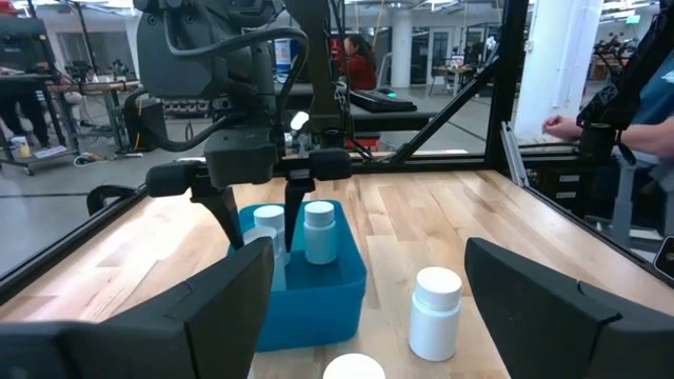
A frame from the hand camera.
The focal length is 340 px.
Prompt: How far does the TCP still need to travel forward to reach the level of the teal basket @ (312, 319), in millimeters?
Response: Roughly 142 millimeters

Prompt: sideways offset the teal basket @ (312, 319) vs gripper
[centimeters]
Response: 3.4 centimeters to the left

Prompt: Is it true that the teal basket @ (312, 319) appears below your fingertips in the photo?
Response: Yes

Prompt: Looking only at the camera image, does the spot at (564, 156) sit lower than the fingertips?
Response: No

